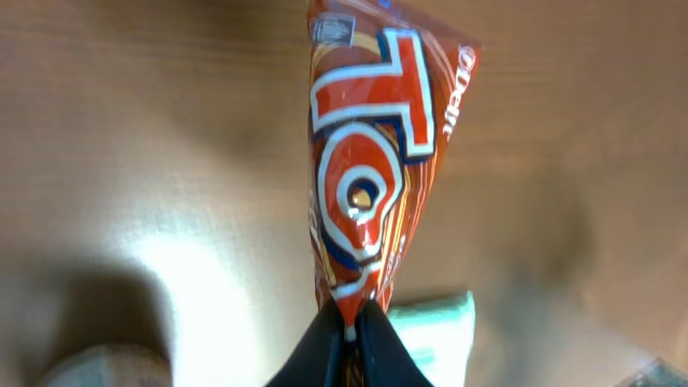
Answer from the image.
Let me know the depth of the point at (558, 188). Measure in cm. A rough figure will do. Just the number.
33

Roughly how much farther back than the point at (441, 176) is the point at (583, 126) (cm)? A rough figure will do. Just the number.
6

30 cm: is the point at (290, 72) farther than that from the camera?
No

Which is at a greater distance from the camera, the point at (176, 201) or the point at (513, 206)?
point at (513, 206)

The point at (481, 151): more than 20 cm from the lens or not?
Yes

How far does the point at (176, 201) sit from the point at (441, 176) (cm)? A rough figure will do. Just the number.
18

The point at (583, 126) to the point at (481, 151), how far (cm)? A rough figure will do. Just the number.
13

